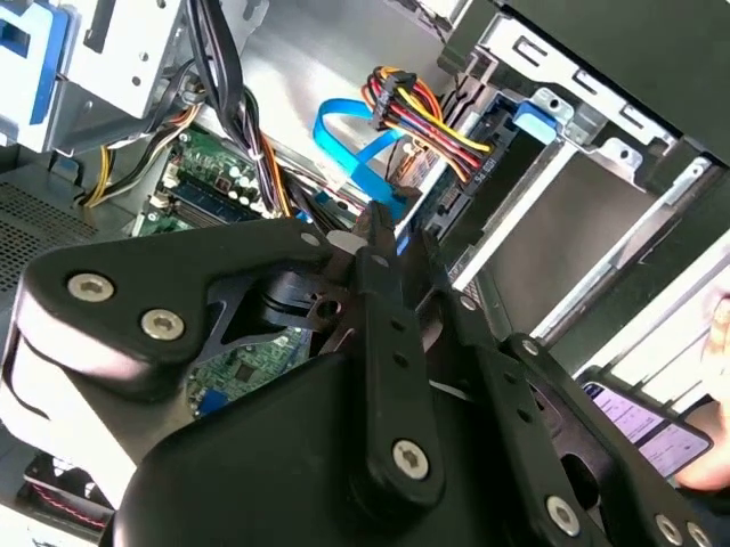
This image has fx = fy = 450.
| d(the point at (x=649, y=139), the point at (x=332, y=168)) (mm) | 178 |
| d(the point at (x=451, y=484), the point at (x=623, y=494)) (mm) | 40 |
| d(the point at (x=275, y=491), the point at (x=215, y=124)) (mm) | 317 |
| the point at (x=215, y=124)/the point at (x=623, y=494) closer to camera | point at (x=623, y=494) |
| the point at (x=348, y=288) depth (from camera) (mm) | 117 |
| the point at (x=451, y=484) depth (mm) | 75 |
